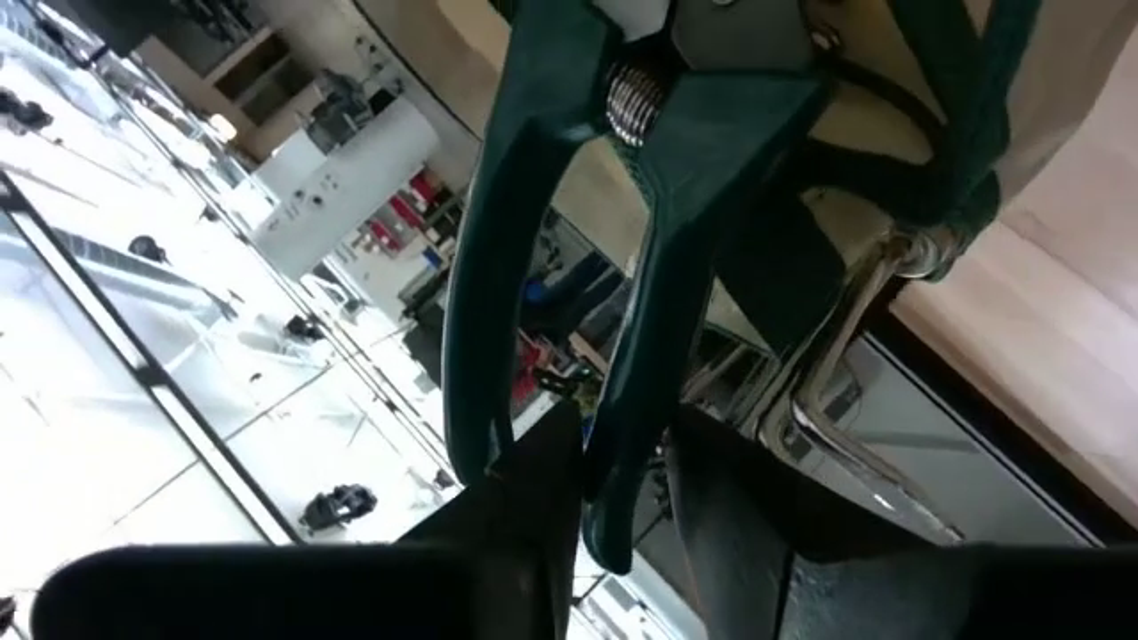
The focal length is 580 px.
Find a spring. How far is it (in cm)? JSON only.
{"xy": [637, 91], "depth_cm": 9.2}
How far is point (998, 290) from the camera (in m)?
0.286
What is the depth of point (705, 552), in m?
0.084
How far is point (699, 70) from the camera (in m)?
0.092
